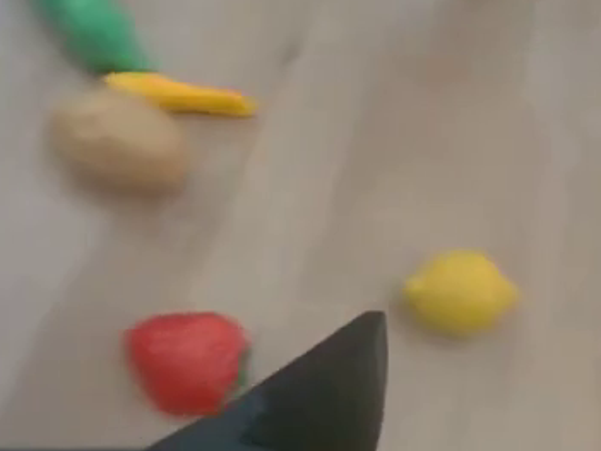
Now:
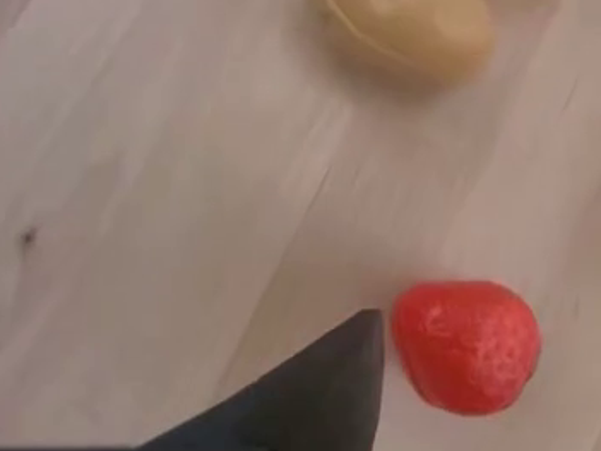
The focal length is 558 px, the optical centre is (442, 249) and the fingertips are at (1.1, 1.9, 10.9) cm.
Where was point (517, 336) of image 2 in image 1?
[220, 340]
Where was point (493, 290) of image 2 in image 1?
[204, 314]
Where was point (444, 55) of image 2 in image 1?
[151, 165]
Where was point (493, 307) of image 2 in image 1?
[199, 322]
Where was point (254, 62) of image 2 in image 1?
[15, 190]
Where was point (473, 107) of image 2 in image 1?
[201, 201]
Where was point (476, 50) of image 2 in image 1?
[171, 157]
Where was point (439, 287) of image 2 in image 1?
[164, 319]
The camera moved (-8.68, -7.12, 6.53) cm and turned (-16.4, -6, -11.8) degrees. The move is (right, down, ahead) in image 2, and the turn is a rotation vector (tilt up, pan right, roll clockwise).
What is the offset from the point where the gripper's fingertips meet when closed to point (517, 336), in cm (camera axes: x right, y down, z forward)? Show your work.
Same point in image 1: (220, 340)
Lens distortion: small
With the camera's turn undone = (220, 340) rotated by (16.4, 6, 11.8) degrees = (287, 140)
Shift in x = 287 − 517 = -230 px
Pixels from centre = 287 − 442 = -155 px
Depth = (focal length × move right − pixels from centre × move ahead) ÷ shift = (558 × (-8.68) − (-155) × 6.53) ÷ (-230) = (-4843.44 − (-1012.15)) ÷ (-230) = -3831.29 ÷ (-230) = 16.7 cm
Right of the camera = (x − centre x) × depth ÷ focal length = (517 − 442) × 16.7 ÷ 558 = 2.2 cm
Down from the camera = (y − centre y) × depth ÷ focal length = (336 − 249) × 16.7 ÷ 558 = 2.6 cm
From the fingertips = (right, down, depth) − fingertips = (2.2, 2.6, 16.7) − (1.1, 1.9, 10.9) = (1.1, 0.7, 5.8) cm
Would the fingertips close on that exact spot? no
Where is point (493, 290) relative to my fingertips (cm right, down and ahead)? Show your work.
Same point in image 1: (204, 314)
Lens distortion: small
With the camera's turn undone = (204, 314) rotated by (16.4, 6, 11.8) degrees = (275, 111)
Shift in x = 275 − 493 = -218 px
Pixels from centre = 275 − 442 = -167 px
Depth = (focal length × move right − pixels from centre × move ahead) ÷ shift = (558 × (-8.68) − (-167) × 6.53) ÷ (-218) = (-4843.44 − (-1090.51)) ÷ (-218) = -3752.93 ÷ (-218) = 17.2 cm
Right of the camera = (x − centre x) × depth ÷ focal length = (493 − 442) × 17.2 ÷ 558 = 1.6 cm
Down from the camera = (y − centre y) × depth ÷ focal length = (290 − 249) × 17.2 ÷ 558 = 1.3 cm
From the fingertips = (right, down, depth) − fingertips = (1.6, 1.3, 17.2) − (1.1, 1.9, 10.9) = (0.5, -0.6, 6.3) cm
Would the fingertips close on that exact spot? no
